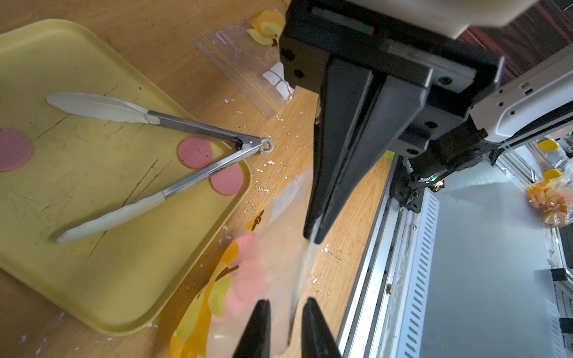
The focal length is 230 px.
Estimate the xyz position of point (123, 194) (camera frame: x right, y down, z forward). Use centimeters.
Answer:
(-18.0, 1.6, 25.0)

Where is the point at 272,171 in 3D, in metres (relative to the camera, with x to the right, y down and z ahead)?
(-0.021, -0.011, 0.352)

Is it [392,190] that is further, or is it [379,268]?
[392,190]

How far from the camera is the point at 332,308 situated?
0.316 m

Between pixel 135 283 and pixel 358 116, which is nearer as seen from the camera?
pixel 358 116

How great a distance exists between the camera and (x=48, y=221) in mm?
214

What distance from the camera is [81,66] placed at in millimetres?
281

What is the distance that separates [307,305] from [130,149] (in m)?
0.280

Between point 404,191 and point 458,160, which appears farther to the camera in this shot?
point 404,191

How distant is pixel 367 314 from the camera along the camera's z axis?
0.335 metres

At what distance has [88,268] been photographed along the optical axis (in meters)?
0.215

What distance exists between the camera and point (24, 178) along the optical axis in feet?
0.713

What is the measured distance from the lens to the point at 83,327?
19.9 cm

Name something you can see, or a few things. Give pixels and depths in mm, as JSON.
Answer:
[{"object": "yellow tray", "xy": [89, 274], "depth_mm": 213}]

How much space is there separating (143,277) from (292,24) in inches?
9.93

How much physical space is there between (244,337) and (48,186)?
27.5 centimetres

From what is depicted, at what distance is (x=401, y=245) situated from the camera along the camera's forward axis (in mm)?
412

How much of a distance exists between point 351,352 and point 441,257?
0.855ft
